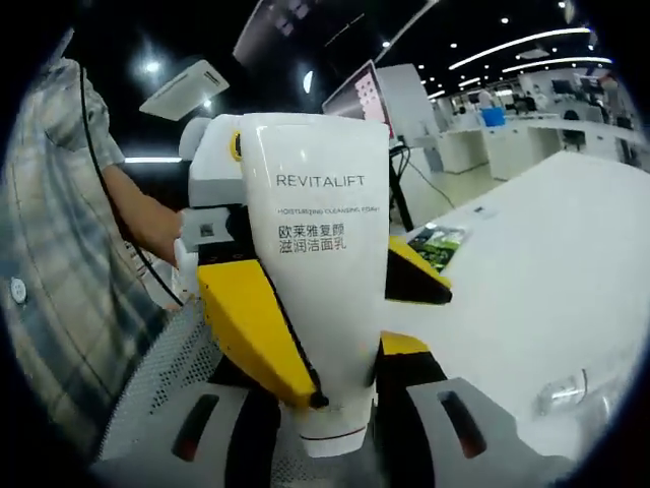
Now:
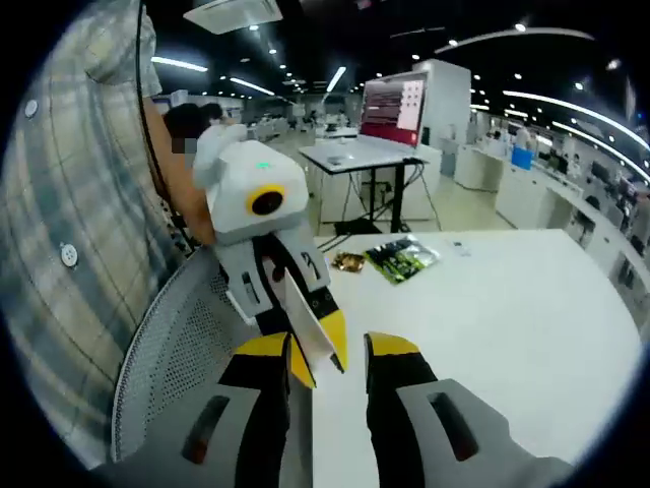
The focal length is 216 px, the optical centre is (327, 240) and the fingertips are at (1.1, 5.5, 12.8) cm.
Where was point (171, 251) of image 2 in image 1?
[148, 308]
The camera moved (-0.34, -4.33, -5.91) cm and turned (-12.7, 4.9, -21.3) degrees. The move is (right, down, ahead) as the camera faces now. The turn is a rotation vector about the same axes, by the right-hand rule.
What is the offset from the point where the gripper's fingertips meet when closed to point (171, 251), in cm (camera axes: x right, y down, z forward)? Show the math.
Same point in image 1: (148, 308)
Lens distortion: noticeable, but triangulation still works here
Corrected for the turn = (148, 308) rotated by (12.7, -4.9, 21.3) degrees = (112, 186)
Parallax in y = 186 - 251 = -65 px
Pixels from centre = 186 - 240 = -54 px
Depth = (focal length × move down - pixels from centre × move ahead) / parallax = (216 × (-4.33) - (-54) × (-5.91)) / (-65) = (-935.28 - 319.14) / (-65) = -1254.42 / (-65) = 19.3 cm
Right of the camera ≈ -17.3 cm
Down from the camera ≈ 1.3 cm
Offset = (right, down, depth) - fingertips = (-17.3, 1.3, 19.3) - (1.1, 5.5, 12.8) = (-18.4, -4.2, 6.5) cm
Would the fingertips close on that exact spot? no
